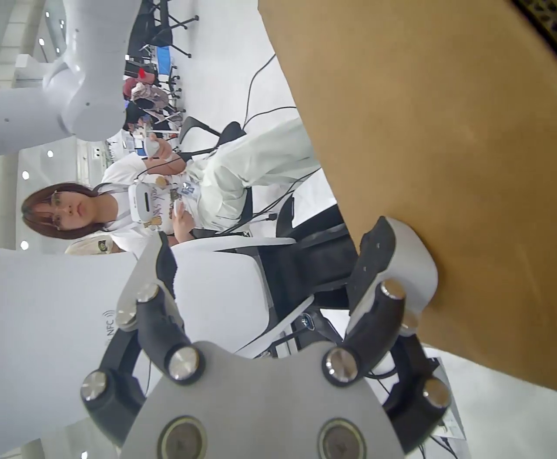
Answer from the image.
* **point x=411, y=245 camera range:** 0.08 m
* **point x=86, y=336 vs point x=138, y=204 nearer:** Point x=86, y=336
* **sensor-to-point x=152, y=313 distance:** 0.07 m
* **range delta point x=160, y=42 minus point x=236, y=165:** 2.12 m
